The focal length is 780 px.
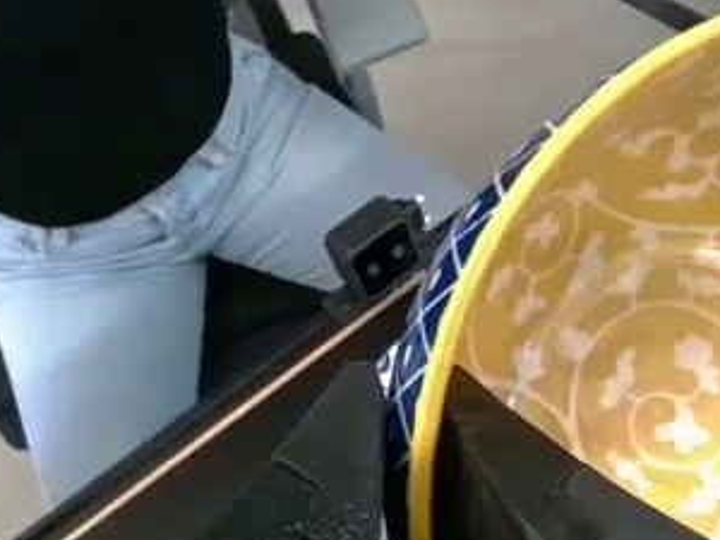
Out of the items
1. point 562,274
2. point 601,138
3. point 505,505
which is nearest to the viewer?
point 505,505

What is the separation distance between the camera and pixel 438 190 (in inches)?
32.57

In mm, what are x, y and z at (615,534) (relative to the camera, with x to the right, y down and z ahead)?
(20, 21, 62)

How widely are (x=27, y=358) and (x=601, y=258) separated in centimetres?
73.6

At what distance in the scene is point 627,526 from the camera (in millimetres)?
63

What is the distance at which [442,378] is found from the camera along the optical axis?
0.090 meters

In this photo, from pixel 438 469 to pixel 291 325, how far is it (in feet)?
2.492

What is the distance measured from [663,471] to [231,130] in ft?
2.226

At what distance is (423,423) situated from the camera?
0.291 ft

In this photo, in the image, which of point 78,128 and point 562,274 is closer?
point 562,274

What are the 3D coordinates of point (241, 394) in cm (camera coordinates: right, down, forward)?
(-7.1, 7.4, 46.4)

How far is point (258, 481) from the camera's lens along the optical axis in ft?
0.234

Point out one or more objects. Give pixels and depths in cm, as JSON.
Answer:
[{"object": "person", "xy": [133, 258], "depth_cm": 76.9}]

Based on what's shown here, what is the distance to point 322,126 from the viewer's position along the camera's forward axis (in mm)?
820

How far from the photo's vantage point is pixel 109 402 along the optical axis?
750 millimetres

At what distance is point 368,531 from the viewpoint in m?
0.063

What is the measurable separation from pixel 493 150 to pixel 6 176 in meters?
1.038

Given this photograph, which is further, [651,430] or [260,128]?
[260,128]
